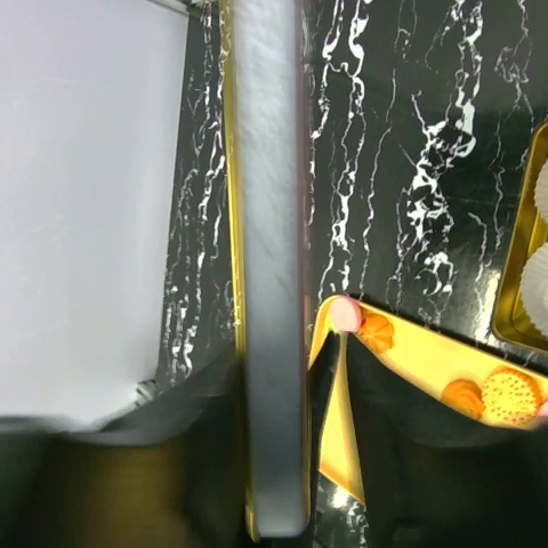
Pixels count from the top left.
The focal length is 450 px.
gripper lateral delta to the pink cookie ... 52 mm right
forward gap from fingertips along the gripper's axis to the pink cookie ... 211 mm
